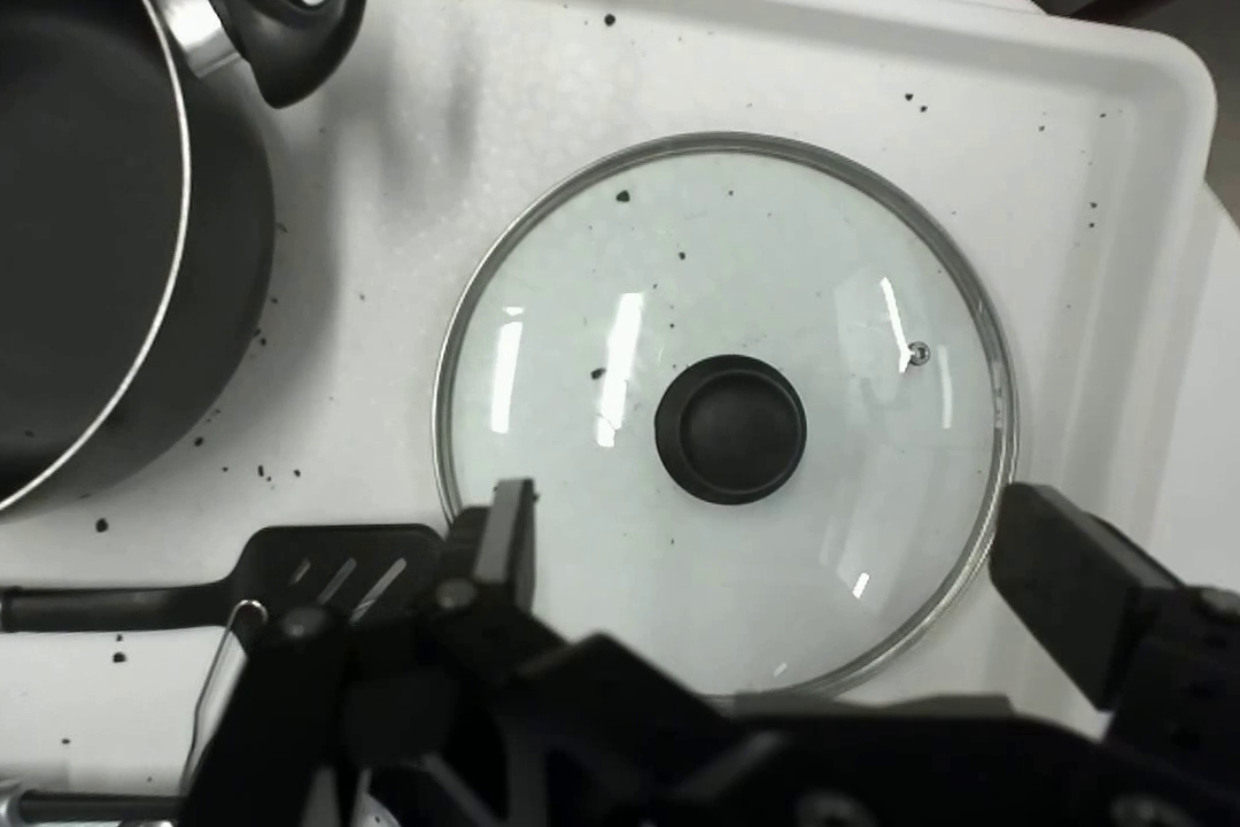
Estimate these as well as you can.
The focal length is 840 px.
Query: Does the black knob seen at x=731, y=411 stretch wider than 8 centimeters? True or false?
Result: false
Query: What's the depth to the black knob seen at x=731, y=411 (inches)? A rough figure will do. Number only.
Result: 14
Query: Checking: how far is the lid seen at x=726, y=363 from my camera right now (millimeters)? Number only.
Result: 359
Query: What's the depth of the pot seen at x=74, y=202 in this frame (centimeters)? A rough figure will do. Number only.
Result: 38
